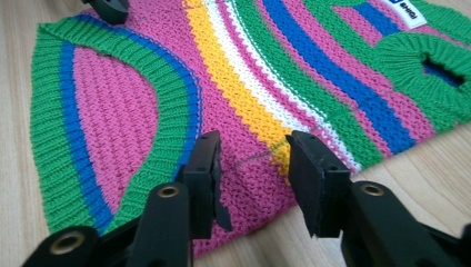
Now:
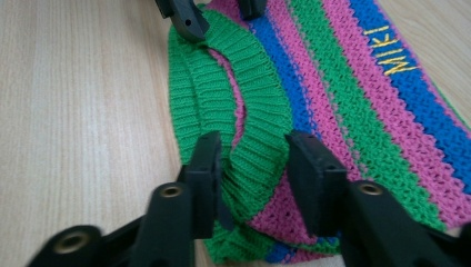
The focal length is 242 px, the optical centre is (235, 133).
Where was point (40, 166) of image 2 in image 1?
out of view
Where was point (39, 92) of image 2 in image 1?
out of view
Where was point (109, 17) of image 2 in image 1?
out of view
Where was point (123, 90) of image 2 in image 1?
out of view
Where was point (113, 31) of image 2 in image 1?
out of view
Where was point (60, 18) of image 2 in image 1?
out of view
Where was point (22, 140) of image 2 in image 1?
out of view
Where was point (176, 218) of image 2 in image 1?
on the gripper
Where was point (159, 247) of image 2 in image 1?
on the gripper
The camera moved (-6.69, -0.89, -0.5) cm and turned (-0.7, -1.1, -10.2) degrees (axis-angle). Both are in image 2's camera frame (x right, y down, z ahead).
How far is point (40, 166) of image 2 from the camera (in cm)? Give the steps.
Match in image 1: out of view, so can't triangulate
Depth by eye ≈ 11.1 cm
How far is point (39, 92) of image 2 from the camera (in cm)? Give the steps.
Match in image 1: out of view, so can't triangulate
Depth by eye ≈ 12.8 cm
